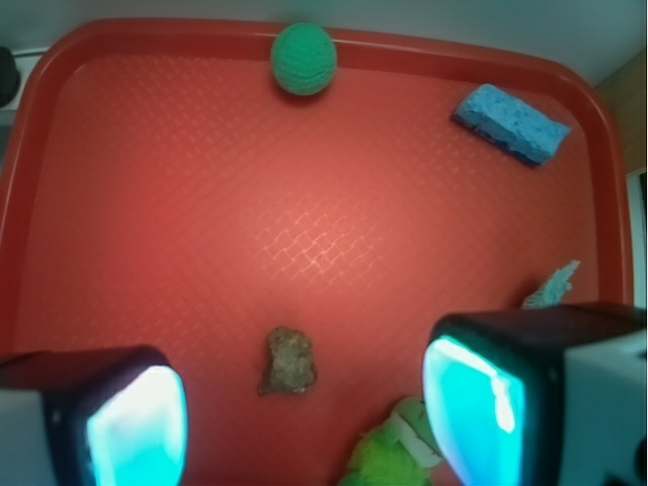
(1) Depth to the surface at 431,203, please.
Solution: ~211 mm
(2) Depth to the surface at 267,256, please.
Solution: ~203 mm
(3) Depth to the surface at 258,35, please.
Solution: ~210 mm
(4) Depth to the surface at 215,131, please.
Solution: ~213 mm
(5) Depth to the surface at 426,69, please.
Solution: ~220 mm
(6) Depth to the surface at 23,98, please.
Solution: ~198 mm
